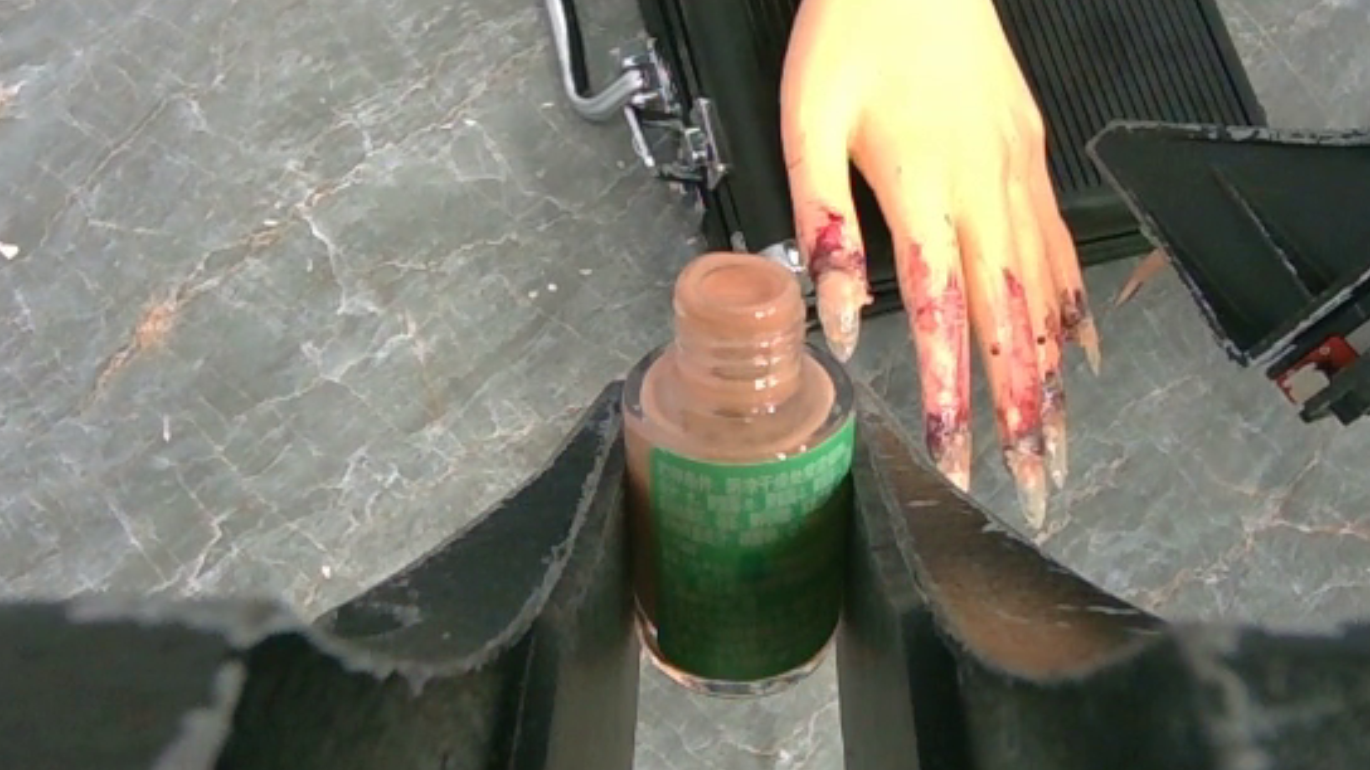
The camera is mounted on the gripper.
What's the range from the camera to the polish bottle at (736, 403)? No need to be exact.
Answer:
around 105 millimetres
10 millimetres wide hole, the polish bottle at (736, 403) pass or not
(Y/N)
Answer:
N
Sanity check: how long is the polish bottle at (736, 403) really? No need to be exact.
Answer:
around 49 millimetres
